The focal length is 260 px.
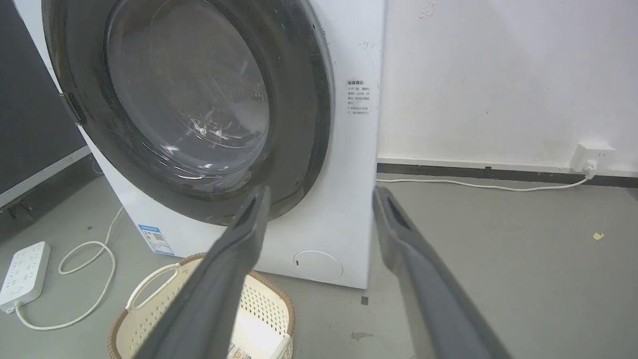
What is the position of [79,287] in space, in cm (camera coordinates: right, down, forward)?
(-68.4, 30.8, 68.7)

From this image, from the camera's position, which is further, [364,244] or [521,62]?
[521,62]

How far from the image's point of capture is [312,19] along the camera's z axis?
29.2 centimetres

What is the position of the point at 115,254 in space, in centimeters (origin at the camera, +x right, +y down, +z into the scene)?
(-64.8, 23.8, 78.4)

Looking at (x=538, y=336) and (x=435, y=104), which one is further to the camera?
(x=435, y=104)

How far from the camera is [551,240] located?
2.329ft

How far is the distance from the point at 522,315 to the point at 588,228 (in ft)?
1.349

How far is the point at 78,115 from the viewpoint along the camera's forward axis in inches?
17.63

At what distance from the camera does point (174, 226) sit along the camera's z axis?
0.633 m

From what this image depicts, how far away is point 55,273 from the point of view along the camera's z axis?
2.401 ft

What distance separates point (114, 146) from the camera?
0.483 meters

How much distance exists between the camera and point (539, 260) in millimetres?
662

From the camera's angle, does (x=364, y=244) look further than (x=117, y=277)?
No

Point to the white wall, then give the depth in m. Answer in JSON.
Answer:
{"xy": [505, 70], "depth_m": 0.763}

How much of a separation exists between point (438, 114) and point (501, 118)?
196 mm

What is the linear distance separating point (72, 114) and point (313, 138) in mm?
460

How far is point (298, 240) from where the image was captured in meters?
0.555

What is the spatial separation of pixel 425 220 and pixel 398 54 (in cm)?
53.1
